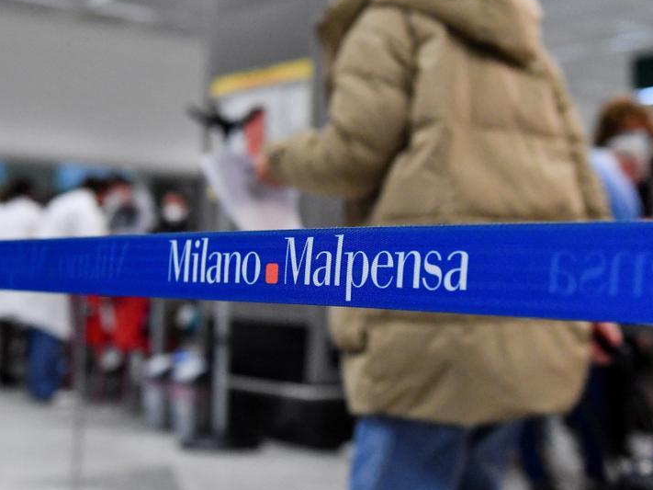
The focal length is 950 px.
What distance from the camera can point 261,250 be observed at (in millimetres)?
1031

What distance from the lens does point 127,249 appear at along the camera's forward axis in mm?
1203

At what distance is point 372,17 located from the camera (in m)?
1.54

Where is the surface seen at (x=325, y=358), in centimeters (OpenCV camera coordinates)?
(0, 52, 436)

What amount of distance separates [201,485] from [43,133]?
8928 mm

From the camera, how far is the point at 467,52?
60.0 inches

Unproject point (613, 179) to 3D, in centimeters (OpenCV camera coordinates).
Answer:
(91, -21, 303)

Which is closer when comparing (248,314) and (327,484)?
(327,484)

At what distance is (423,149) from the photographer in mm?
1476

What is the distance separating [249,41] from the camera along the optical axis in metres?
4.82

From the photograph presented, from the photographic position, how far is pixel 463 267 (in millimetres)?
854

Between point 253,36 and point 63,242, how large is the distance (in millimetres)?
3635

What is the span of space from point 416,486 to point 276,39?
11.4 ft

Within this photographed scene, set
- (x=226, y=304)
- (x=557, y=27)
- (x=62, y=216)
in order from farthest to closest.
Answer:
(x=557, y=27), (x=62, y=216), (x=226, y=304)

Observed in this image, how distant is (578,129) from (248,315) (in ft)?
10.3

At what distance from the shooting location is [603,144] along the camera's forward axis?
11.9 ft

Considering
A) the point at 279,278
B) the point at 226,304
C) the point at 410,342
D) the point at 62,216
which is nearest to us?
the point at 279,278

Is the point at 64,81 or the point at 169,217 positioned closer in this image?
the point at 169,217

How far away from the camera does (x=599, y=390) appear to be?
352cm

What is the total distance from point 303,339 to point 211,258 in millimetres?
3340

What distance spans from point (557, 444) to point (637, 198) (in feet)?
5.51

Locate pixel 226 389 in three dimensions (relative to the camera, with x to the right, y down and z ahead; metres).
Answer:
(-0.47, 0.67, 4.47)
